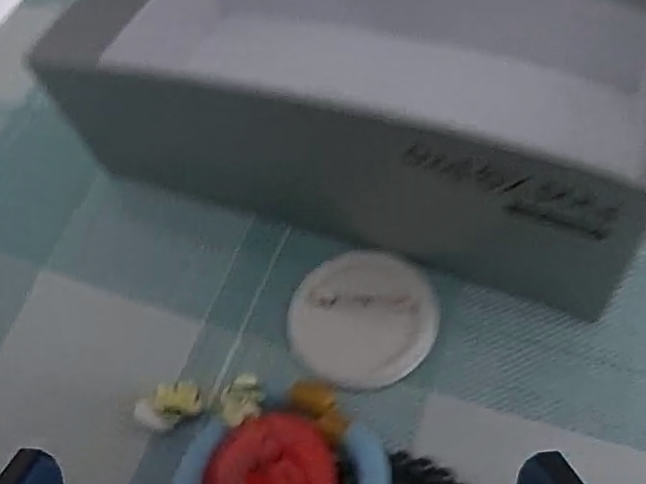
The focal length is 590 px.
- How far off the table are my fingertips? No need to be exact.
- approximately 24 mm
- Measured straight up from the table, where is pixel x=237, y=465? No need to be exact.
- approximately 15 mm
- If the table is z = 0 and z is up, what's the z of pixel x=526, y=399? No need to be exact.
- approximately 0 mm
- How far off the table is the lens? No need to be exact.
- approximately 153 mm
